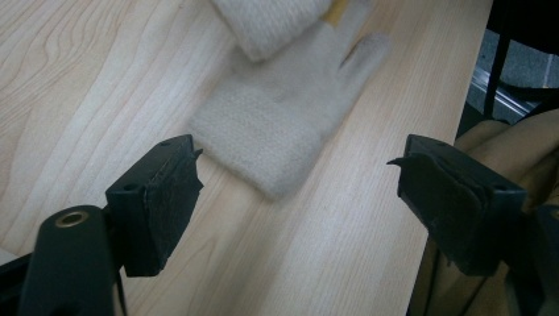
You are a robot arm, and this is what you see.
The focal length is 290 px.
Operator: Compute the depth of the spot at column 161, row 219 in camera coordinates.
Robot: ~7.6 cm
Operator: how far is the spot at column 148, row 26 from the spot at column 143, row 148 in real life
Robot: ~9.3 cm
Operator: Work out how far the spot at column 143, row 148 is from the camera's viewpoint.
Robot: ~17.6 cm
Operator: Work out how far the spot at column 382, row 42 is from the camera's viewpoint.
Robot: ~23.6 cm
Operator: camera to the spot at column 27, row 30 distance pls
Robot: ~18.6 cm
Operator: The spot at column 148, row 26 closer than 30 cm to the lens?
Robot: yes
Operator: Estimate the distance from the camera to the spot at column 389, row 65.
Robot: ~23.4 cm
